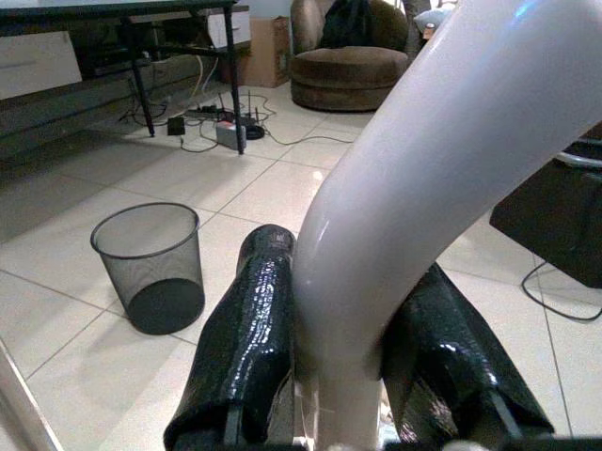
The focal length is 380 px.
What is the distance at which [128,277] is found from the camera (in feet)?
2.580

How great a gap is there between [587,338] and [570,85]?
104.2 cm

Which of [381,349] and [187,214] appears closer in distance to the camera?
[381,349]

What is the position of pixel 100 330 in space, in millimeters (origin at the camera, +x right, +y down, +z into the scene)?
(-468, 254, 886)

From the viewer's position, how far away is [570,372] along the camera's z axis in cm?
80.1

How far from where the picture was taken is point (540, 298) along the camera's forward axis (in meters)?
0.976

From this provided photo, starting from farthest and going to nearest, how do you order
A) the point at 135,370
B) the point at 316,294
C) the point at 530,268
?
1. the point at 530,268
2. the point at 135,370
3. the point at 316,294

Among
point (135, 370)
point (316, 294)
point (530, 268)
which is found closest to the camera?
point (316, 294)

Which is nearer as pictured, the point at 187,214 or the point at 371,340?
the point at 371,340

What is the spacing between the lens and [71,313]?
3.050ft

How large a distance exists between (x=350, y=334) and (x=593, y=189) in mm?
1165

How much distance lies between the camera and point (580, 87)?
79 mm

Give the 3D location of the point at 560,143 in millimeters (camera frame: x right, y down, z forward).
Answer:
(60, -18, 87)

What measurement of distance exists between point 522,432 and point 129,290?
0.847 meters

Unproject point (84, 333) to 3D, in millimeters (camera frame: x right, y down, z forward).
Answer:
(-501, 259, 879)

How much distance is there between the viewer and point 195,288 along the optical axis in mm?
875

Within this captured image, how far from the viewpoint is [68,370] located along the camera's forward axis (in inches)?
31.49

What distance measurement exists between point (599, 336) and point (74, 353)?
3.913ft

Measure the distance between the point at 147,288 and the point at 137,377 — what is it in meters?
0.182

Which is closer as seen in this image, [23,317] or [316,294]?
[316,294]

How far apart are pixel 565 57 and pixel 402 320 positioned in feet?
0.213

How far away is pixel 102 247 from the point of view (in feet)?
2.733

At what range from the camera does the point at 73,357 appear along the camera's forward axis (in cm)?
82.8
